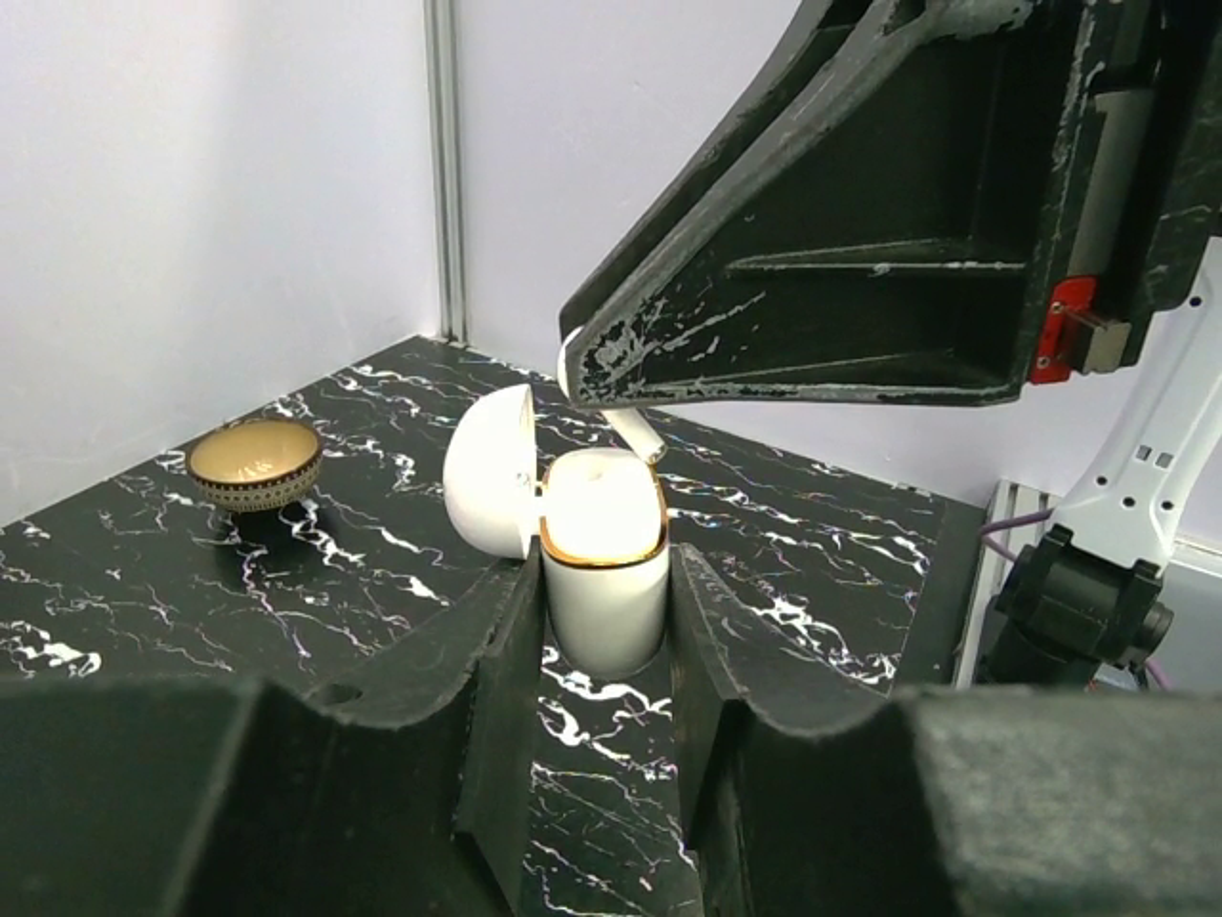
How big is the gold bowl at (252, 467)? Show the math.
Actual size ≈ 10.7 cm
Opposite edges: (188, 466), (319, 466)
Size in the image = 319 − 188 = 131 px
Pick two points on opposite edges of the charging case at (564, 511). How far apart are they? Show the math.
Actual size ≈ 5.3 cm
Opposite edges: (473, 404), (663, 626)
Size in the image = √((663 − 473)² + (626 − 404)²) = 292 px
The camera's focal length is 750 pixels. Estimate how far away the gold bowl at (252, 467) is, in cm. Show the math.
Distance = focal length × actual size ÷ size in the image = 750 × 10.7 ÷ 131 = 61.3 cm
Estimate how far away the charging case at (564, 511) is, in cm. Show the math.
Distance = focal length × actual size ÷ size in the image = 750 × 5.3 ÷ 292 = 13.6 cm
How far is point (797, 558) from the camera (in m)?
0.666
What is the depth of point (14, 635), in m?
0.533
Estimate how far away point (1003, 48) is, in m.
0.114
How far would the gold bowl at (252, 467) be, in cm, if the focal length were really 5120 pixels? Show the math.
Distance = focal length × actual size ÷ size in the image = 5120 × 10.7 ÷ 131 = 418.2 cm
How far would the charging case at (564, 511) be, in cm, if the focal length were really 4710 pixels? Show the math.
Distance = focal length × actual size ÷ size in the image = 4710 × 5.3 ÷ 292 = 85.5 cm
